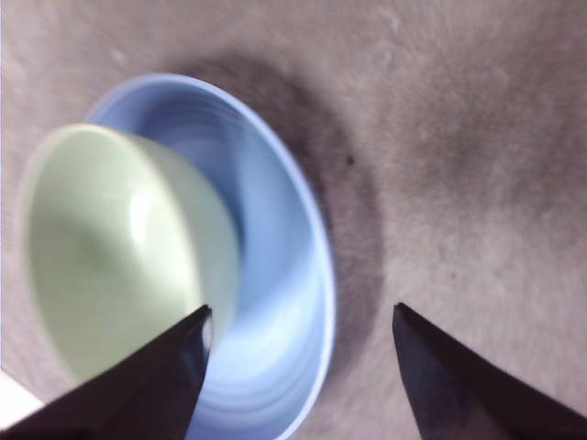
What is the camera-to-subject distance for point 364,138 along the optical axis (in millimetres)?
175

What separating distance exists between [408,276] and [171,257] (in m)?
0.139

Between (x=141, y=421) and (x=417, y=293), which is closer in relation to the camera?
(x=141, y=421)

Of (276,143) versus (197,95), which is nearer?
(276,143)

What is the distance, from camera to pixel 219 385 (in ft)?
0.776

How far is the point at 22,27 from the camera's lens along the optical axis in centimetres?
30.6

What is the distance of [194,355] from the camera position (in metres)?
0.106

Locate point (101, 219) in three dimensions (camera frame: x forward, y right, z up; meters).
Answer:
(0.242, -0.116, 0.000)

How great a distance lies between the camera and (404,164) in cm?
16.7

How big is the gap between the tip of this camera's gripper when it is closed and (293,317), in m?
0.081

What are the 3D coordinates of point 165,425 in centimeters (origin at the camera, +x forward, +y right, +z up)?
(9.1, -3.0, -4.6)

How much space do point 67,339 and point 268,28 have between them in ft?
0.632

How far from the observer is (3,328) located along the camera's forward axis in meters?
0.401

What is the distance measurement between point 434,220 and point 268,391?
12.3cm

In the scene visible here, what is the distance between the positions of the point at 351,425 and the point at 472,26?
0.179 meters

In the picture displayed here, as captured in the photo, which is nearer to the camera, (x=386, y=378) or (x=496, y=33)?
(x=496, y=33)

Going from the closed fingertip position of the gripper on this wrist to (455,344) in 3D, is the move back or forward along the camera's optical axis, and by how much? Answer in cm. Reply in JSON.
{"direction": "back", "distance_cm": 2.8}

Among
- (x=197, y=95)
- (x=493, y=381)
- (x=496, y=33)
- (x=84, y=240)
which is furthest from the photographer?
(x=84, y=240)

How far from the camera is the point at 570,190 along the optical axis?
0.456ft

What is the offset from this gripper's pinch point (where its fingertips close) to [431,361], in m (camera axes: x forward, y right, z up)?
(-0.031, 0.028, -0.002)

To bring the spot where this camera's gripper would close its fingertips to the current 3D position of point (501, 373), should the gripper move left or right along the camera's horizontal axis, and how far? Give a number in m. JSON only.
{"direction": "right", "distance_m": 0.039}

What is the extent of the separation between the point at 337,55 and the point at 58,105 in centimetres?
22.0

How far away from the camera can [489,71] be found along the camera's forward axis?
147 mm

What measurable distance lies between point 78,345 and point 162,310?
4.6cm

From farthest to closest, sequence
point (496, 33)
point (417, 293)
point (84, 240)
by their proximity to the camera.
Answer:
point (84, 240)
point (417, 293)
point (496, 33)

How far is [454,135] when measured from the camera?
156 mm

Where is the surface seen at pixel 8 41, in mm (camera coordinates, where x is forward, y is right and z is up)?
(319, -227, 138)
